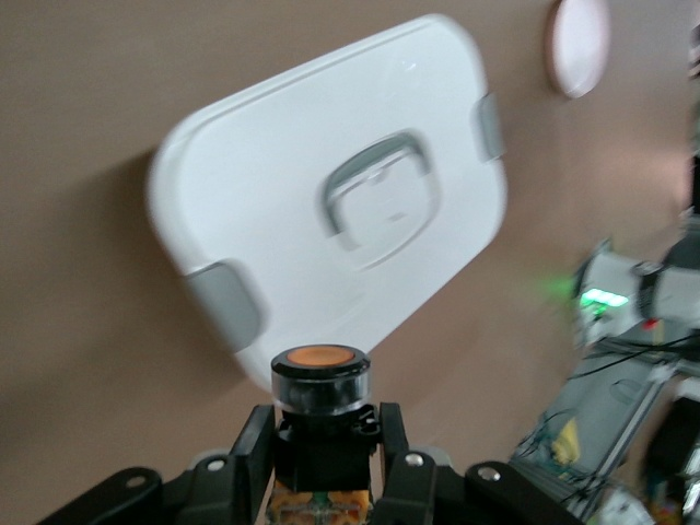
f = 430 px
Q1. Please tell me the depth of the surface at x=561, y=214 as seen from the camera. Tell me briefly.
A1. It's roughly 869 mm from the lens.

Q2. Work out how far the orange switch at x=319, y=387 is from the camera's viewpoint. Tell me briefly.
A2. 139 mm, roughly.

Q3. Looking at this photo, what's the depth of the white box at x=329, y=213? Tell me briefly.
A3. Maybe 325 mm.

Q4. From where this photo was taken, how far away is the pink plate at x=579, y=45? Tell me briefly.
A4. The pink plate at x=579, y=45 sits about 777 mm away.

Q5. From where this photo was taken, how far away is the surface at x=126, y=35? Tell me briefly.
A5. Estimated at 356 mm.

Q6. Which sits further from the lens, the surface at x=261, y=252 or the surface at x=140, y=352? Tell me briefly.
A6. the surface at x=140, y=352

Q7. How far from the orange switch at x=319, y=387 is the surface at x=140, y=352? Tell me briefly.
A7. About 334 mm.

